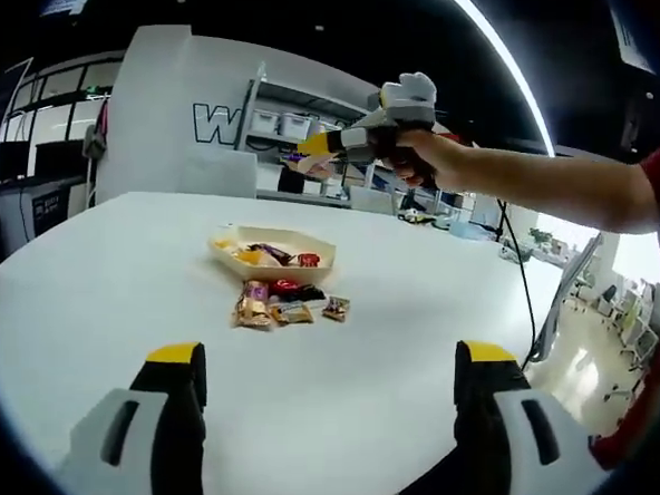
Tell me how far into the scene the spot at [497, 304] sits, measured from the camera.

36.4cm

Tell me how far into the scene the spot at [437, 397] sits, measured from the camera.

15.4cm

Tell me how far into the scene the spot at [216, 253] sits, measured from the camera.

32.3cm

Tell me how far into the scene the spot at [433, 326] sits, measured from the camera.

27.2cm

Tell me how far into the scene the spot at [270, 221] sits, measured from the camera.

70.3cm

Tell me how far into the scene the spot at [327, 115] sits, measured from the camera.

279.5cm

